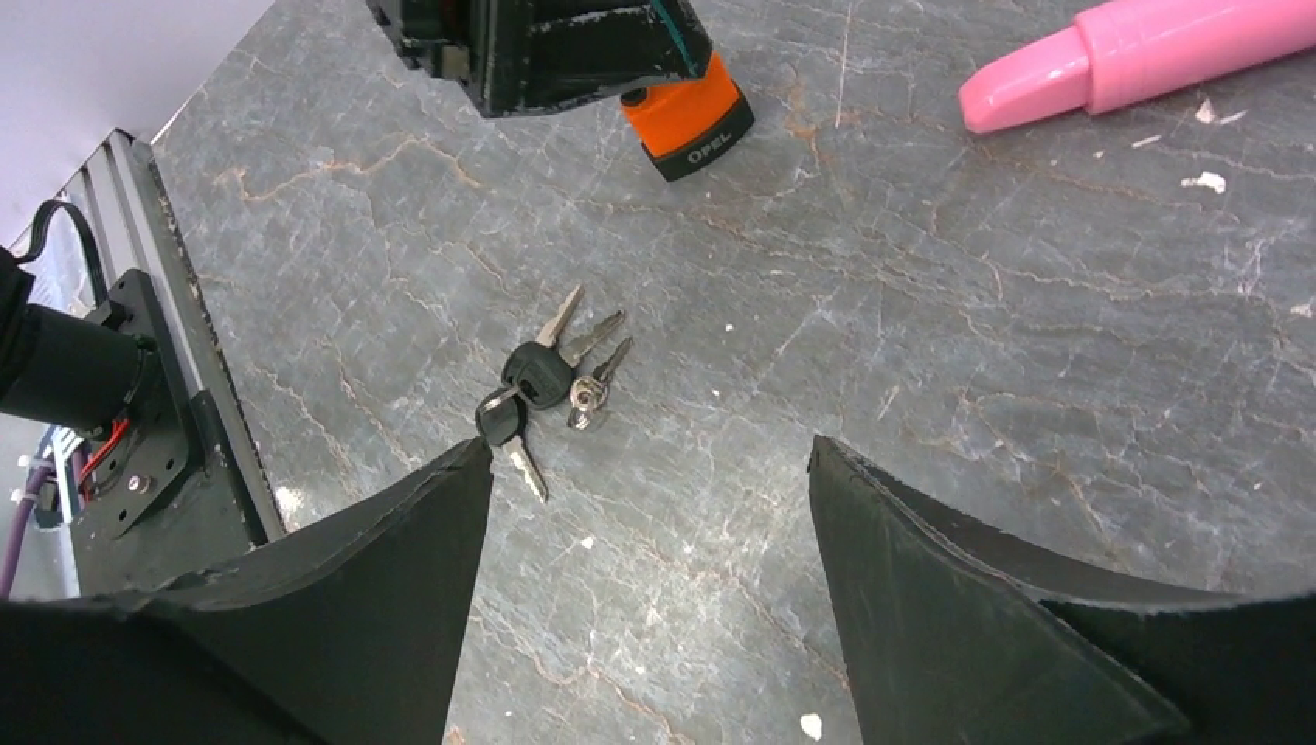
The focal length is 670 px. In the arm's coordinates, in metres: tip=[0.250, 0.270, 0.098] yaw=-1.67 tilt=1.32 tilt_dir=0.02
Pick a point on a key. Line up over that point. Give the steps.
Key: pixel (500, 412)
Spot straight below the gripper: (762, 523)
Offset right in the image ≈ -0.108 m
Offset up in the image ≈ 0.055 m
Image right, in the arm's axes = (cos(yaw), sin(yaw)) = (cos(-1.67), sin(-1.67)) = (-0.099, -0.995)
Image up, in the arm's axes = (-sin(yaw), cos(yaw)) = (0.995, -0.099)
Move = offset right × image right + offset up × image up = -0.108 × (-0.099, -0.995) + 0.055 × (0.995, -0.099) = (0.065, 0.102) m
Goal = tip + move = (0.250, 0.270) + (0.065, 0.102) = (0.315, 0.372) m
Distance to move = √(0.065² + 0.102²) = 0.121 m
Lined up before the move (within 0.02 m)? 0.121 ≥ 0.02, so no
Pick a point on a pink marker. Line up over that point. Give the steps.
Pink marker: pixel (1139, 47)
Spot straight below the gripper: (762, 523)
Offset right in the image ≈ 0.132 m
Offset up in the image ≈ 0.124 m
Image right, in the arm's axes = (cos(yaw), sin(yaw)) = (cos(-1.67), sin(-1.67)) = (-0.099, -0.995)
Image up, in the arm's axes = (-sin(yaw), cos(yaw)) = (0.995, -0.099)
Move = offset right × image right + offset up × image up = 0.132 × (-0.099, -0.995) + 0.124 × (0.995, -0.099) = (0.110, -0.144) m
Goal = tip + move = (0.250, 0.270) + (0.110, -0.144) = (0.360, 0.126) m
Distance to move = √(0.110² + (-0.144)²) = 0.181 m
Lined up before the move (within 0.02 m)? 0.181 ≥ 0.02, so no
